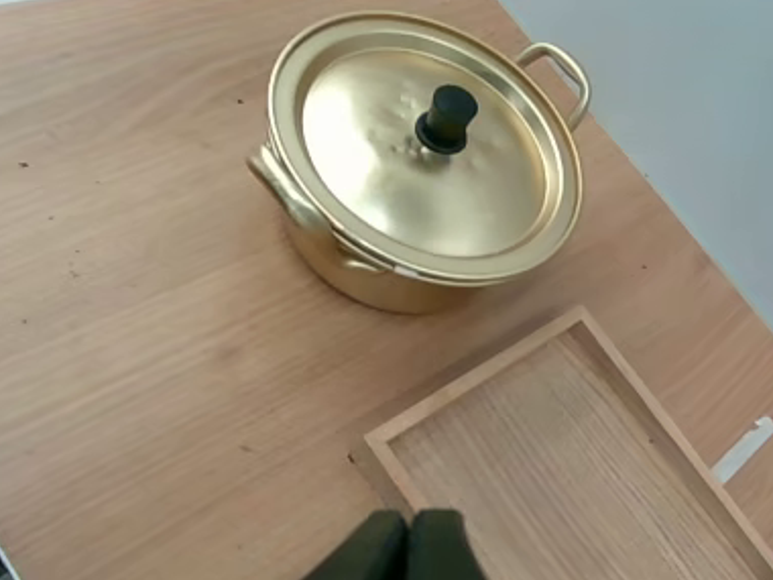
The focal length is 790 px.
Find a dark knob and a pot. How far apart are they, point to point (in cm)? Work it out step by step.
Dark knob: at (442, 127), depth ≈ 38.8 cm
Pot: at (420, 161), depth ≈ 39.3 cm
Gap in the image plane ≈ 2.0 cm
Depth gap = 39.3 − 38.8 = 0.5 cm
Distance = √(gap in the image plane² + depth gap²) = √(2.0² + 0.5²) = 2.1 cm
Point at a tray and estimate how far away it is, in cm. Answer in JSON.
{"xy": [623, 558], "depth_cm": 40.9}
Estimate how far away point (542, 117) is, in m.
0.448
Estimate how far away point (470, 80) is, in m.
0.444
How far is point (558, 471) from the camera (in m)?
0.418
